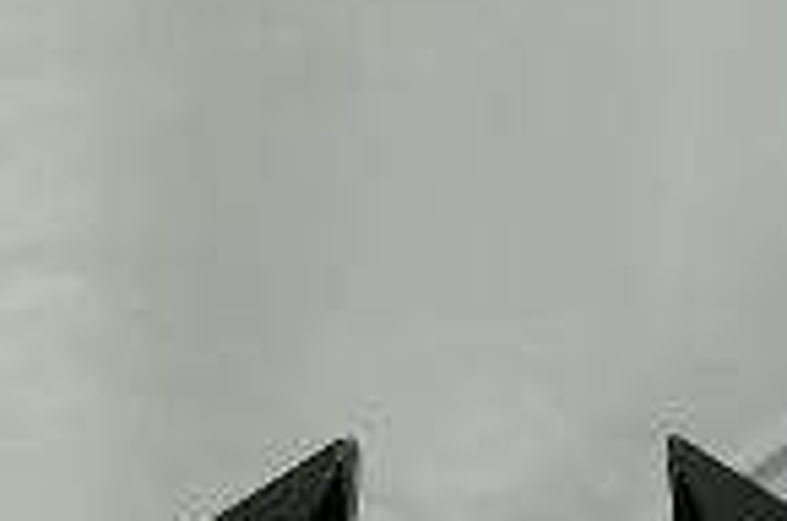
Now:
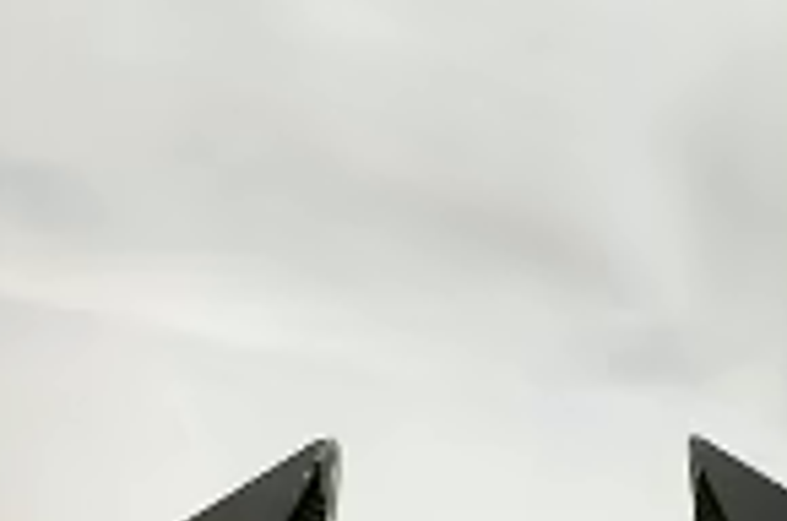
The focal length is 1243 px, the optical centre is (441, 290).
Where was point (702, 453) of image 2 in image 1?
on the gripper
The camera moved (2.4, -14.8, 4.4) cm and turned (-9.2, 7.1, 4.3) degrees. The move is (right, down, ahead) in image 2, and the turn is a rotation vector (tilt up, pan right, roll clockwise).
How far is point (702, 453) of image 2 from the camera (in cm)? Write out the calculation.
In image 1: it moves with the camera, so can't triangulate
Depth ≈ 16.0 cm
